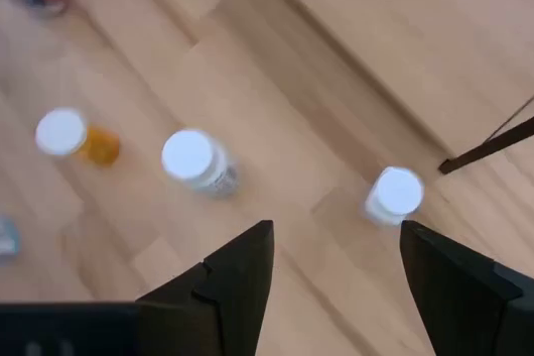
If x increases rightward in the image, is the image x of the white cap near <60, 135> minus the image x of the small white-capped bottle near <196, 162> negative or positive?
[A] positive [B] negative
[B]
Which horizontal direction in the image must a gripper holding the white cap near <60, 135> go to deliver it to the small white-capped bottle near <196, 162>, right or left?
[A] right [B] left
[A]
